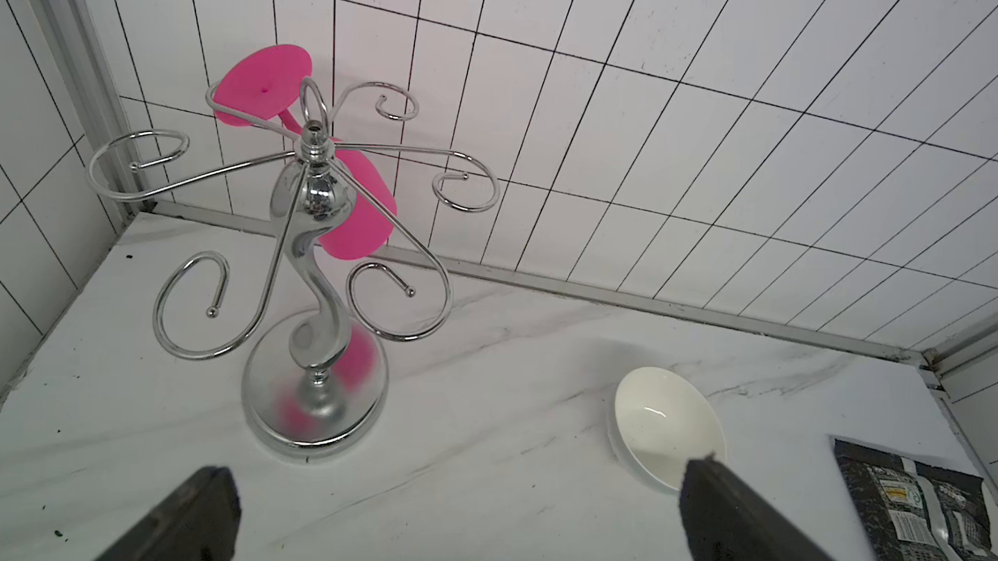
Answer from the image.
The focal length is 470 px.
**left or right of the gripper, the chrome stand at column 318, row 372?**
left

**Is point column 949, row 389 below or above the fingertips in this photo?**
above

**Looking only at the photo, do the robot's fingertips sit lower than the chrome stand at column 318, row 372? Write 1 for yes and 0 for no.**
1

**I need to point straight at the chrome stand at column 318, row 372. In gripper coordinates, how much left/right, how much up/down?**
left 4.7 inches, then down 9.7 inches

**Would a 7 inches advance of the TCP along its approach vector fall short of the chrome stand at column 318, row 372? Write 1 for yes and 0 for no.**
1

